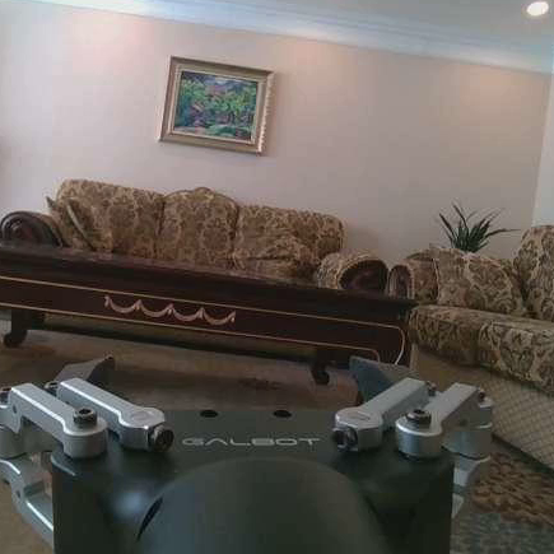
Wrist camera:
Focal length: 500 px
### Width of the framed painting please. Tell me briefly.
For the framed painting, the width is 0.77 m.

